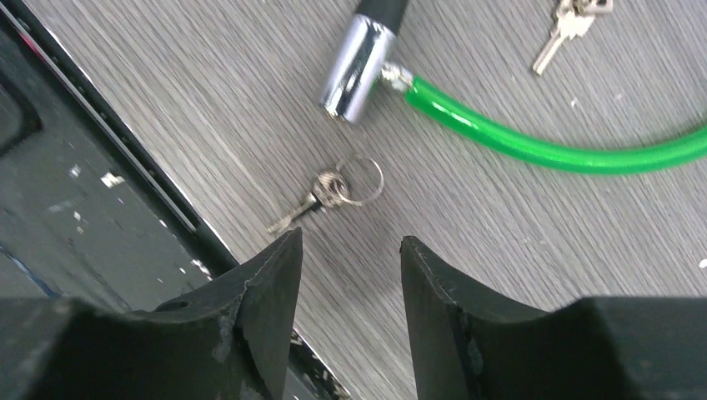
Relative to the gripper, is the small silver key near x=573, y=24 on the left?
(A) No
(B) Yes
(A) No
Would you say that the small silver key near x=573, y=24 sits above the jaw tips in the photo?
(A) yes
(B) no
(A) yes
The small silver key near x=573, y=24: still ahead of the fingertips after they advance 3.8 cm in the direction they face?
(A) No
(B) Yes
(B) Yes
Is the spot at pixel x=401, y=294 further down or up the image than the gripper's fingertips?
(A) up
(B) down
(B) down
